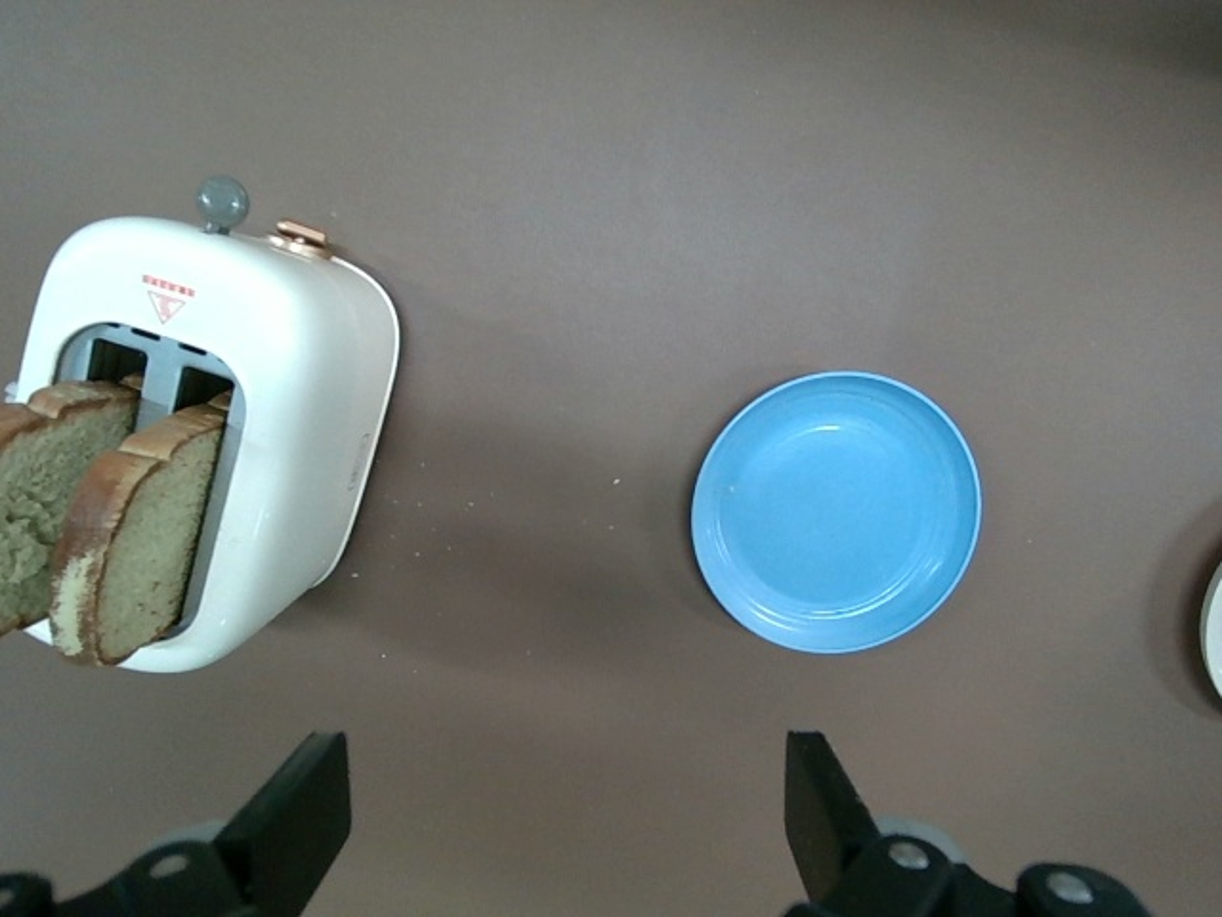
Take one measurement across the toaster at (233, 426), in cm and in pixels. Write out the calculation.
Actual size ≈ 22.1 cm
Edges: (152, 218), (300, 595)
Apparent size = √((300 - 152)² + (595 - 218)²) = 405 px
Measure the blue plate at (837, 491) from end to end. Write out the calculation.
Actual size ≈ 19.9 cm
Edges: (694, 512), (980, 512)
Apparent size = 980 - 694 = 286 px
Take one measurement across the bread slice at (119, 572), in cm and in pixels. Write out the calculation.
Actual size ≈ 10.3 cm
Edges: (99, 663), (154, 425)
Apparent size = √((154 - 99)² + (663 - 425)²) = 244 px
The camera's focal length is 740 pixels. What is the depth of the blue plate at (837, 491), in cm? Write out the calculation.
Distance = focal length × actual size / apparent size = 740 × 19.9 / 286 = 51.5 cm
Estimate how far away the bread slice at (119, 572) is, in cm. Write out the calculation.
Distance = focal length × actual size / apparent size = 740 × 10.3 / 244 = 31.2 cm
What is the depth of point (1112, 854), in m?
0.590
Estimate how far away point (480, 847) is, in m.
0.578
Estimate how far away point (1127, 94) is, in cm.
48.4
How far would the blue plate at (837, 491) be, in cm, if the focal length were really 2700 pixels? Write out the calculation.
Distance = focal length × actual size / apparent size = 2700 × 19.9 / 286 = 187.9 cm
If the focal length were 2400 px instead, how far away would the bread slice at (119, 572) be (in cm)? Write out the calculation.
Distance = focal length × actual size / apparent size = 2400 × 10.3 / 244 = 101.3 cm
